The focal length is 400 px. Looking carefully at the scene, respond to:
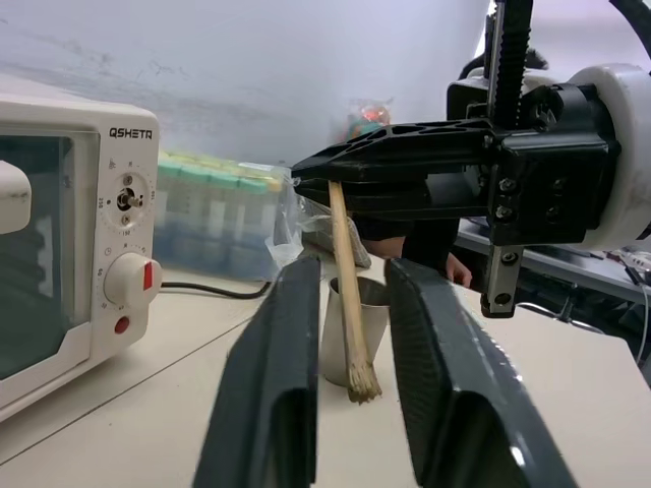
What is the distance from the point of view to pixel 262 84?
2.888ft

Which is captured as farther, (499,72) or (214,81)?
(214,81)

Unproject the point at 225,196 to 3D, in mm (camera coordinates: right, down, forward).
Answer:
(-116, -60, 504)

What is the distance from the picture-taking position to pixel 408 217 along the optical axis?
15.1 centimetres

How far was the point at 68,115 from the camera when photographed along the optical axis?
0.687ft

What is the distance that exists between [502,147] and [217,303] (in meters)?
0.380

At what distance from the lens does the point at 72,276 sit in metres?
0.242

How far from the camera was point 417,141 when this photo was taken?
13.6 cm

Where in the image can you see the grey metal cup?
(335, 341)

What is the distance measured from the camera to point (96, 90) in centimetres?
58.7

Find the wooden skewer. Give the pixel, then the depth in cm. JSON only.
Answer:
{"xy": [348, 295], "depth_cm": 9.5}

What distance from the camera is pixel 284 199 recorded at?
1.691 feet

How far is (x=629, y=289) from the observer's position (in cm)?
113.2

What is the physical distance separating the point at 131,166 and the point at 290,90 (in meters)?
0.776

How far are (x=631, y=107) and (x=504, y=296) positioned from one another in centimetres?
7.7

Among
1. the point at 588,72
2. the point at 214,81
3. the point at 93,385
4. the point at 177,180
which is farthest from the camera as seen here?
the point at 214,81

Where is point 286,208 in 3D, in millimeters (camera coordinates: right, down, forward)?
(-41, -46, 517)

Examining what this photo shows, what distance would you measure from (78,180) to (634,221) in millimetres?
255

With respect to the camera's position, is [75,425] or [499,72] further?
[75,425]
